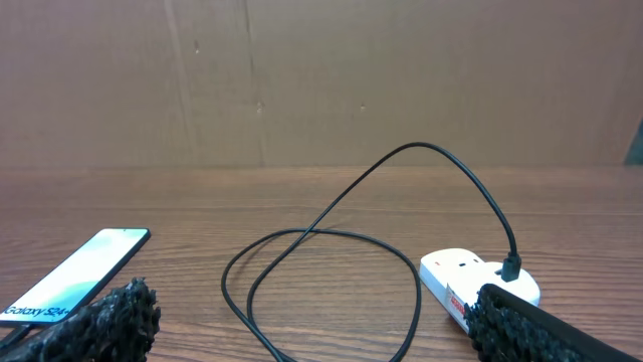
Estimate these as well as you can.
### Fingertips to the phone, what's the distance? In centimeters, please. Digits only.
38.9

